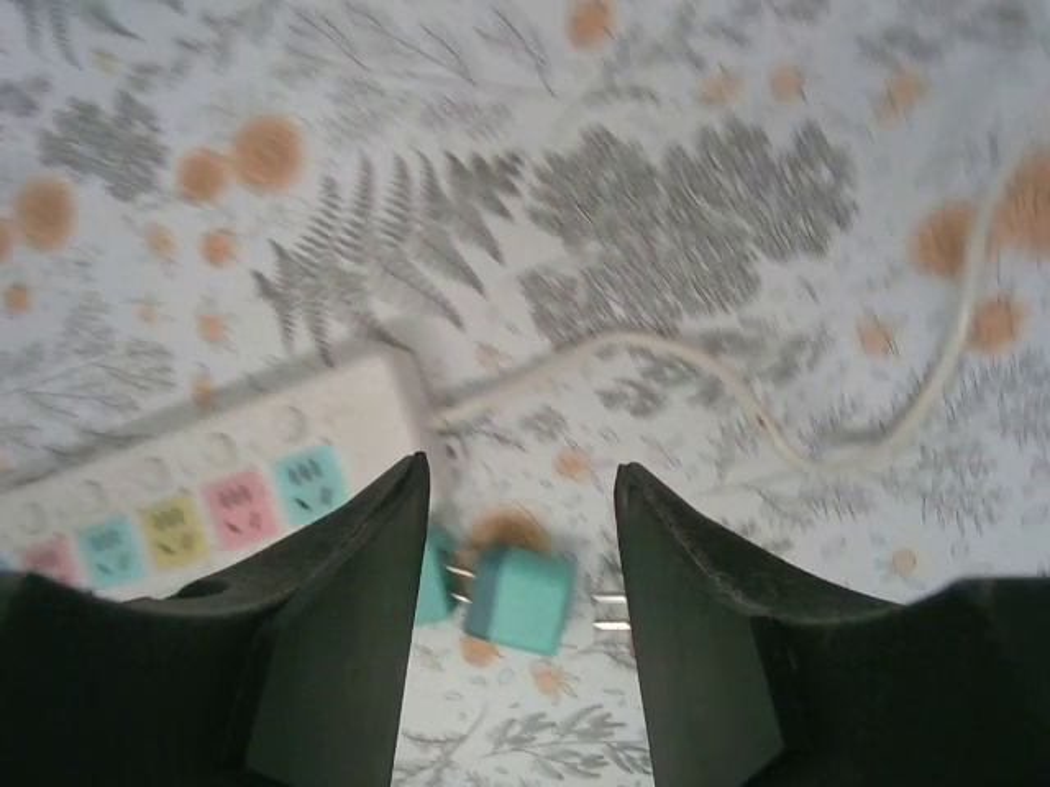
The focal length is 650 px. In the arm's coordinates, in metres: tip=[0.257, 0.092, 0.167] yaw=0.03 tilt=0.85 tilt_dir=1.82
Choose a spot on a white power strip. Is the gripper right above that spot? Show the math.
White power strip: pixel (166, 512)
Going straight down, the gripper lands at: (607, 415)
Error right in the image: about -0.220 m
Error up in the image: about -0.052 m
Image right, in the arm's axes = (cos(yaw), sin(yaw)) = (cos(0.03), sin(0.03)) = (1.000, 0.030)
Image up, in the arm's axes = (-sin(yaw), cos(yaw)) = (-0.030, 1.000)
Move = error right * image right + error up * image up = -0.220 * (1.000, 0.030) + (-0.052) * (-0.030, 1.000) = (-0.218, -0.059) m
New position = tip + move = (0.257, 0.092) + (-0.218, -0.059) = (0.039, 0.033) m
Length of the move = sqrt((-0.218)^2 + (-0.059)^2) = 0.226 m
Lined up (within 0.02 m)? 0.226 >= 0.02, so no
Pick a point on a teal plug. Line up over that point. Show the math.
Teal plug: pixel (522, 589)
Going straight down, the gripper lands at: (607, 415)
Error right in the image: about -0.034 m
Error up in the image: about -0.077 m
Image right, in the arm's axes = (cos(yaw), sin(yaw)) = (cos(0.03), sin(0.03)) = (1.000, 0.030)
Image up, in the arm's axes = (-sin(yaw), cos(yaw)) = (-0.030, 1.000)
Move = error right * image right + error up * image up = -0.034 * (1.000, 0.030) + (-0.077) * (-0.030, 1.000) = (-0.032, -0.078) m
New position = tip + move = (0.257, 0.092) + (-0.032, -0.078) = (0.225, 0.014) m
Length of the move = sqrt((-0.032)^2 + (-0.078)^2) = 0.084 m
Lined up before moving (within 0.02 m)? 0.084 >= 0.02, so no
